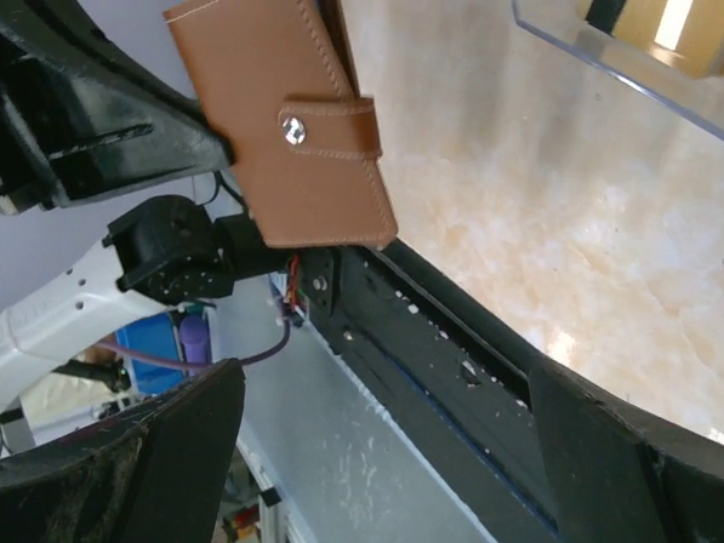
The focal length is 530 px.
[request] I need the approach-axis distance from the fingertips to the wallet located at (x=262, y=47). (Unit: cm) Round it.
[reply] 11 centimeters.
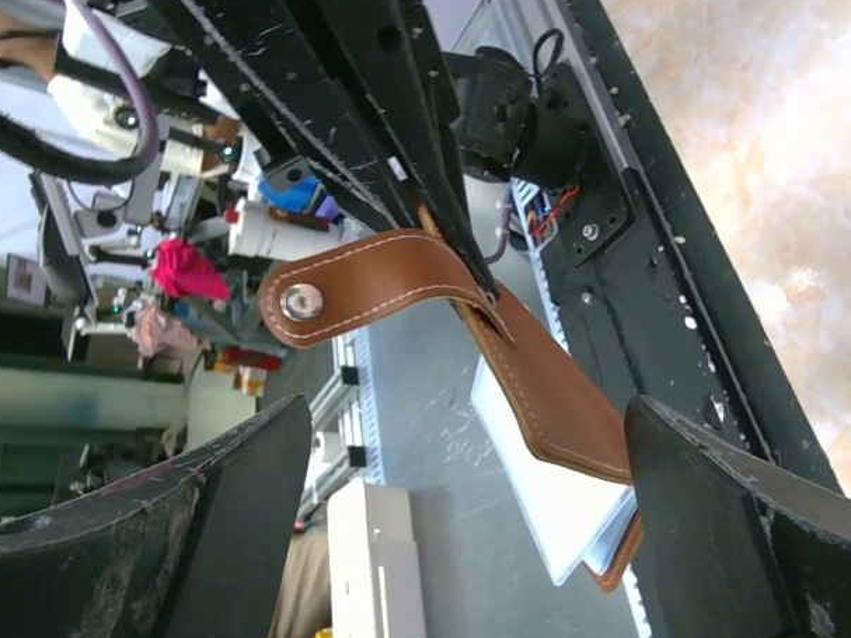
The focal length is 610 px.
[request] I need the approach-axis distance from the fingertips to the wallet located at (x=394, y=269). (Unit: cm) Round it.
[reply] 3 centimeters.
